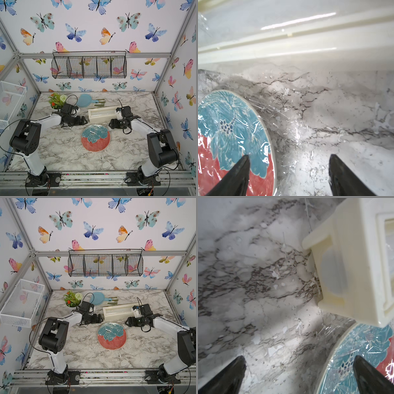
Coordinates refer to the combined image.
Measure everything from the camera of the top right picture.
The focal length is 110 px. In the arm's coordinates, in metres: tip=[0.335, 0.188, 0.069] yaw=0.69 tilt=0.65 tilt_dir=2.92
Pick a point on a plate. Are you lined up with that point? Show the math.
Plate: at (229, 130)
Spot straight below the gripper: (306, 139)
Gap right in the picture ~ -0.131 m
Gap up in the picture ~ 0.002 m
Picture right, in the arm's axes = (cos(yaw), sin(yaw)) = (cos(0.69), sin(0.69)) = (0.771, 0.637)
Picture up, in the arm's axes = (-sin(yaw), cos(yaw)) = (-0.637, 0.771)
Move = gap right * picture right + gap up * picture up = -0.131 * (0.771, 0.637) + 0.002 * (-0.637, 0.771) = (-0.102, -0.082) m
Goal = tip + move = (0.335, 0.188) + (-0.102, -0.082) = (0.233, 0.106) m
Length of the move = sqrt((-0.102)**2 + (-0.082)**2) = 0.131 m
Lined up (within 0.02 m)? 0.131 >= 0.02, so no
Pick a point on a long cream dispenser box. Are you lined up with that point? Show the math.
Long cream dispenser box: at (298, 43)
Spot straight below the gripper: (306, 139)
Gap right in the picture ~ 0.015 m, after correcting for the viewing angle (in raw pixels, the point is left of the landing spot)
Gap up in the picture ~ 0.086 m
Picture right, in the arm's axes = (cos(yaw), sin(yaw)) = (cos(0.69), sin(0.69)) = (0.771, 0.637)
Picture up, in the arm's axes = (-sin(yaw), cos(yaw)) = (-0.637, 0.771)
Move = gap right * picture right + gap up * picture up = 0.015 * (0.771, 0.637) + 0.086 * (-0.637, 0.771) = (-0.043, 0.076) m
Goal = tip + move = (0.335, 0.188) + (-0.043, 0.076) = (0.292, 0.264) m
Length of the move = sqrt((-0.043)**2 + 0.076**2) = 0.087 m
Lined up (within 0.02 m)? 0.087 >= 0.02, so no
